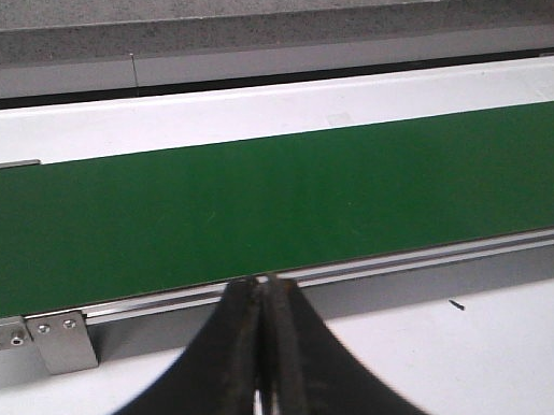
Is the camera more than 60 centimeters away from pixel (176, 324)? no
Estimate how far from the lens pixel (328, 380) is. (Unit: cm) 7.2 centimeters
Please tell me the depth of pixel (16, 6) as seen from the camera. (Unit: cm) 57.4 centimeters
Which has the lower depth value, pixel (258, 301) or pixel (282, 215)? pixel (258, 301)
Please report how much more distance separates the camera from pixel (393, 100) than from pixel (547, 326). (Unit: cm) 22.2 centimeters
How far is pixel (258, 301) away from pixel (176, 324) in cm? 33.1 centimeters
